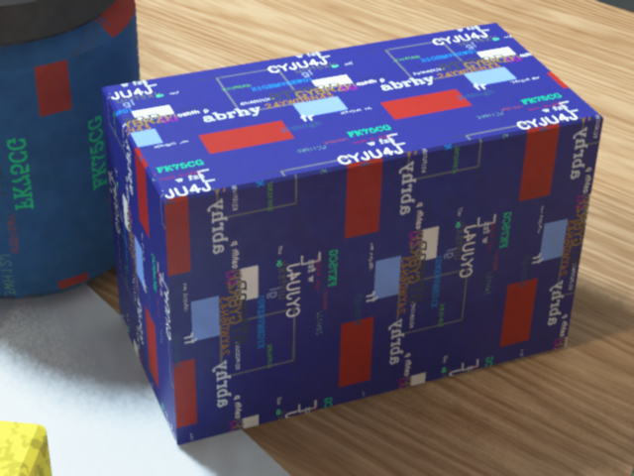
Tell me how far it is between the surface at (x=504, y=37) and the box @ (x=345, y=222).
About 90 millimeters
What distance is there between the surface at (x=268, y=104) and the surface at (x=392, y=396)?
About 93 millimeters
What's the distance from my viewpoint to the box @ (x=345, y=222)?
About 345 millimeters
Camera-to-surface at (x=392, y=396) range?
About 387 millimeters
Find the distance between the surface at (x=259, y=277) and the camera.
About 344 millimeters
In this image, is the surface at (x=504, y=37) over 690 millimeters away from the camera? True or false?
False
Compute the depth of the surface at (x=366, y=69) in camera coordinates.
About 377 millimeters
